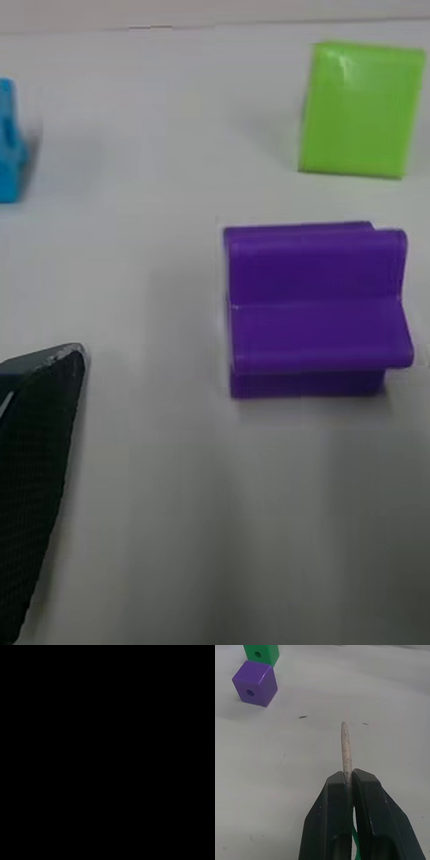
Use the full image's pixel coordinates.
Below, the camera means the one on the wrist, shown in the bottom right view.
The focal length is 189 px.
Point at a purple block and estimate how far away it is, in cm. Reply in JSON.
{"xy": [254, 684], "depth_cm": 16.3}
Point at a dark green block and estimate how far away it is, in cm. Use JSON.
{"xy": [260, 652], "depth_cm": 20.1}
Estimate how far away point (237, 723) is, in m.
0.175
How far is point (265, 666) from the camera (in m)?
0.172
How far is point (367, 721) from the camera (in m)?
0.184
